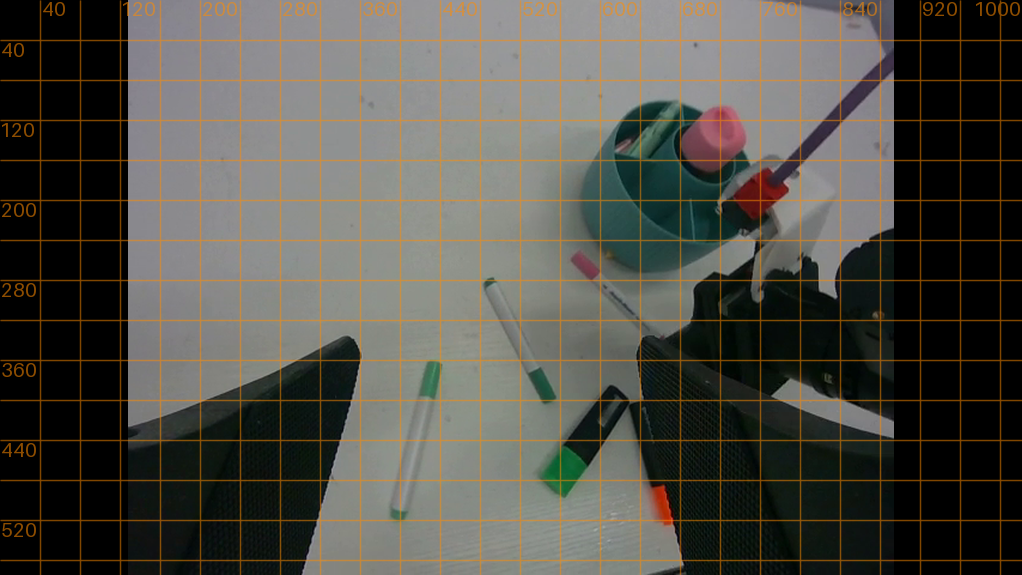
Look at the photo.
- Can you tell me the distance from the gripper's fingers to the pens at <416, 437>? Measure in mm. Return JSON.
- {"value_mm": 250}
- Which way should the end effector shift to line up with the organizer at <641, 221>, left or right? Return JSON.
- {"value": "right"}
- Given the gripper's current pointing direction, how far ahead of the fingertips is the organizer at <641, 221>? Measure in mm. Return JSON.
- {"value_mm": 224}
